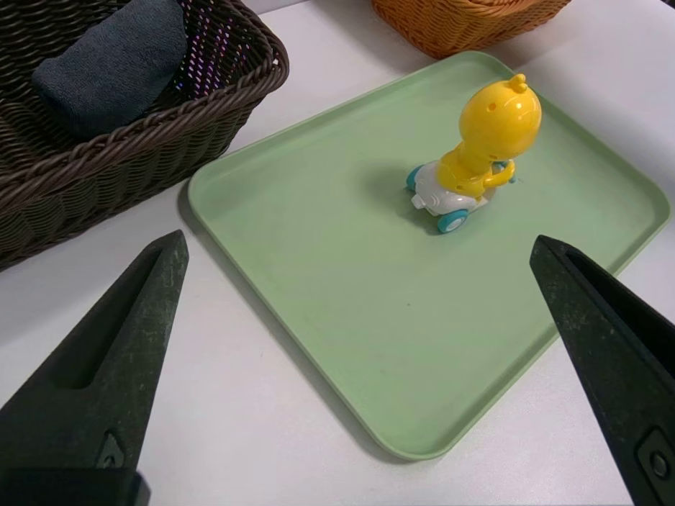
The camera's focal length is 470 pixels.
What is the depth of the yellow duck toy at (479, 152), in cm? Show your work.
Real size ≈ 11.0 cm
Edges: (431, 213), (530, 89)
Apparent size = √((530 - 431)² + (213 - 89)²) = 159 px
Depth = focal length × real size / apparent size = 470 × 11.0 / 159 = 32.5 cm
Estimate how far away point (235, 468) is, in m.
0.268
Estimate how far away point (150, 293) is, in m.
0.097
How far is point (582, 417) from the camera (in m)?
0.319
